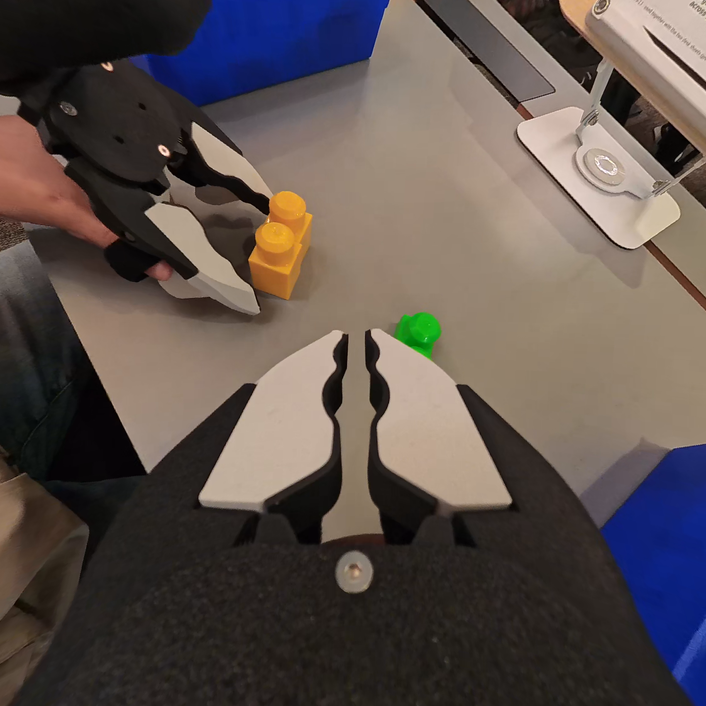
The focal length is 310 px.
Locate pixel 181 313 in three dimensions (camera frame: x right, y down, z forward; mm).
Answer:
(-135, -31, 248)

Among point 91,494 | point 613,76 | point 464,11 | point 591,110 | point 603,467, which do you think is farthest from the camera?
point 613,76

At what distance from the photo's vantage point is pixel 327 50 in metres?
0.363

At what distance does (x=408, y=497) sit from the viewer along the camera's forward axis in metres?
0.066

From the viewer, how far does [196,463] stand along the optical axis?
0.071m

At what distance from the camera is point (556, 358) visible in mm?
306

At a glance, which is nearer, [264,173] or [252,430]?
[252,430]

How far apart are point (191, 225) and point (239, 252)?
0.258 ft

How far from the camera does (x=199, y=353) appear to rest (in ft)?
0.785

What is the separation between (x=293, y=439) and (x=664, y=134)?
2393mm

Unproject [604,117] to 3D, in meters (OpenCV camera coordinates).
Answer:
(0.395, -0.370, 0.486)

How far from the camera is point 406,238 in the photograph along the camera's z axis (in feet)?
1.053

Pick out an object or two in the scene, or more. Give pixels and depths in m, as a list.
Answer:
- white printed sheet [669, 41]: 0.277 m
- white stand [596, 178]: 0.410 m
- blue bin [276, 29]: 0.310 m

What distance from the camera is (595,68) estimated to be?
2.052m

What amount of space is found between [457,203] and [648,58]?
0.187 meters

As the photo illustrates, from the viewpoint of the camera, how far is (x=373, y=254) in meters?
0.305

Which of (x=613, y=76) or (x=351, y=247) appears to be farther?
(x=613, y=76)

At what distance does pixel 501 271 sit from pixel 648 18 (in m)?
0.248
